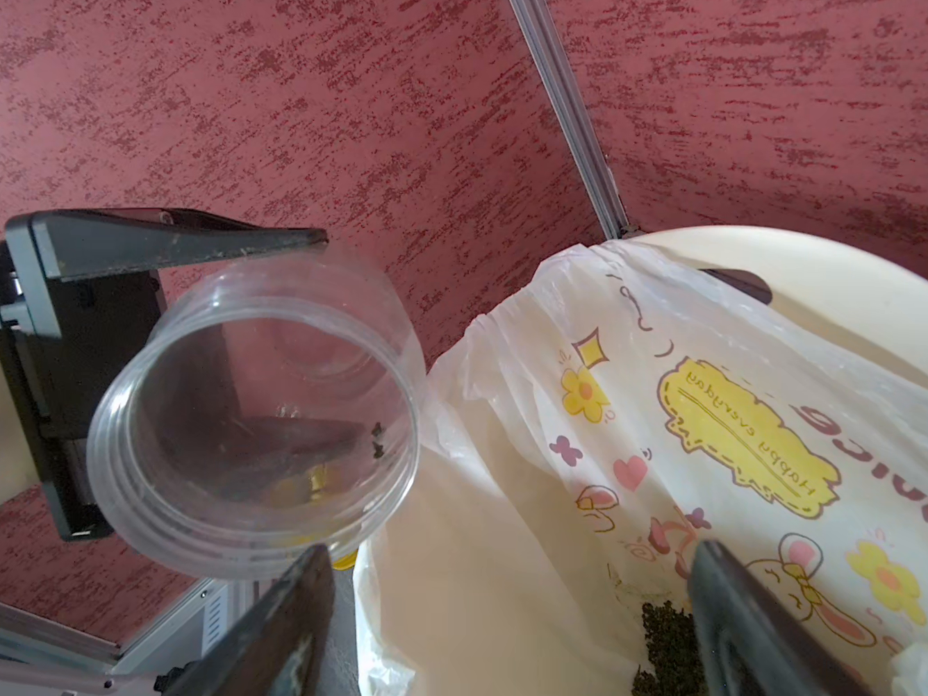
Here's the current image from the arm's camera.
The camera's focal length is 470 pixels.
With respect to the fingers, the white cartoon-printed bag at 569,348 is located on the right.
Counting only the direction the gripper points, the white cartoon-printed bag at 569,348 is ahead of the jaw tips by 19 cm.
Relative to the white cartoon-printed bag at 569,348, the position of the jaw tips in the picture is lower.
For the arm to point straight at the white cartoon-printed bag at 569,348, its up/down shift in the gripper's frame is 6 cm down.
